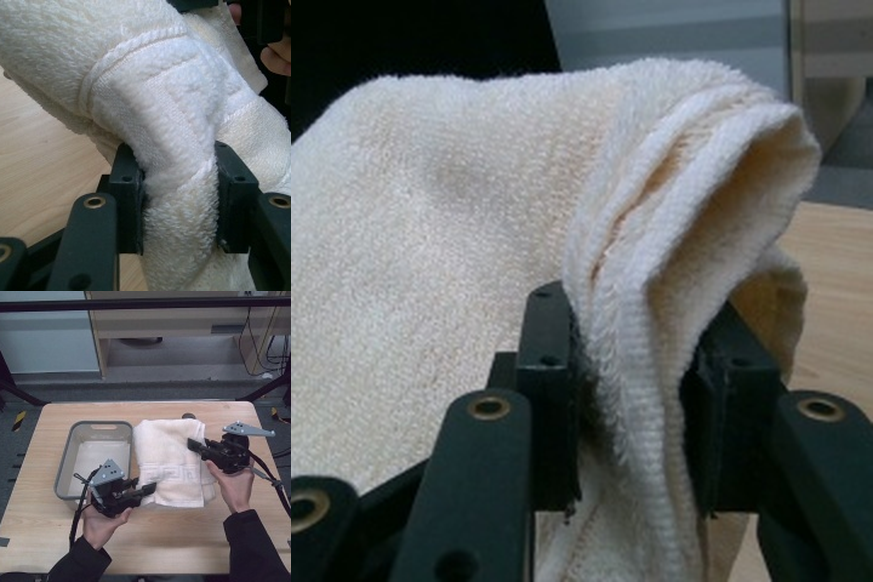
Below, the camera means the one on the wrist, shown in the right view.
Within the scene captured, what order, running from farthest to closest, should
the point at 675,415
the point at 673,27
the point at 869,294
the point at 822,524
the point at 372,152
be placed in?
the point at 673,27 → the point at 869,294 → the point at 372,152 → the point at 675,415 → the point at 822,524

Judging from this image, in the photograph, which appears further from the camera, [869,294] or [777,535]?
[869,294]

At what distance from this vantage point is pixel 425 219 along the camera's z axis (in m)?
0.126

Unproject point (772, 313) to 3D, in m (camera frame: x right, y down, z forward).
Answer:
(0.036, 0.004, 0.100)

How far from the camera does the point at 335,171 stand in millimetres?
141

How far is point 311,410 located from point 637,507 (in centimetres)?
7.5

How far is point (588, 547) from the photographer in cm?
8.5

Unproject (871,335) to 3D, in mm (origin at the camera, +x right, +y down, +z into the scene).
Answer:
(189, 29, 345)

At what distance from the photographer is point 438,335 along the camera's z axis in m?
0.120

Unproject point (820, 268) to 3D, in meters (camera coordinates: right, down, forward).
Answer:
(0.183, -0.018, 0.406)

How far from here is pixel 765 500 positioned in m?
0.074

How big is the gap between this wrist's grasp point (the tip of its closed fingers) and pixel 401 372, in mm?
50

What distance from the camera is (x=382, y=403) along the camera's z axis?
11.5cm

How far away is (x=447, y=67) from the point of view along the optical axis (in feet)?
3.754

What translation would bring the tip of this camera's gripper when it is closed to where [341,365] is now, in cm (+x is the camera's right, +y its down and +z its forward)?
(-6.2, 1.0, 0.5)

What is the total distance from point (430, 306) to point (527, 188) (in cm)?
4.1

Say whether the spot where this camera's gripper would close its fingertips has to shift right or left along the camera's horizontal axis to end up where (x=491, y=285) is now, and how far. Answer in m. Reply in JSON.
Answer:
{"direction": "left", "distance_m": 0.028}

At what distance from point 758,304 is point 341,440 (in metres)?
0.091

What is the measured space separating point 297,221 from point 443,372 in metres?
0.059

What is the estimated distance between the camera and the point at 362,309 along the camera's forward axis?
0.402ft

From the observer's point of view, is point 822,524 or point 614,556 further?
point 614,556

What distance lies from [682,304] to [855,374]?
0.965 ft

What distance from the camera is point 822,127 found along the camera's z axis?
1.529 m

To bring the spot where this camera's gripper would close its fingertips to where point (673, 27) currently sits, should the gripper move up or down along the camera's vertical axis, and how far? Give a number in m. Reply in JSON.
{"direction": "up", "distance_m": 0.700}

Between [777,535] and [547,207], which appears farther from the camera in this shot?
[547,207]

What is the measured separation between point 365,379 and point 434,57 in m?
1.159

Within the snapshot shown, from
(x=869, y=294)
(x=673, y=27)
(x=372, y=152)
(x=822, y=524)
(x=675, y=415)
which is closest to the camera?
(x=822, y=524)
